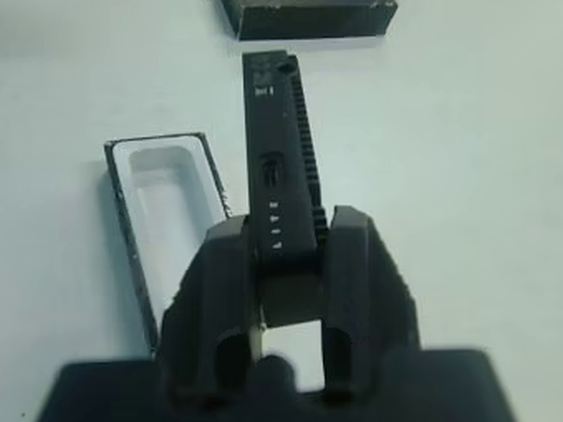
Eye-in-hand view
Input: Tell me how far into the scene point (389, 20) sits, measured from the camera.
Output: Roughly 35.4 cm
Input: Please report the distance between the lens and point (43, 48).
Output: Roughly 28.3 cm
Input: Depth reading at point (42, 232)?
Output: Roughly 22.7 cm
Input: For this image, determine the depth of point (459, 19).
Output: Roughly 40.2 cm
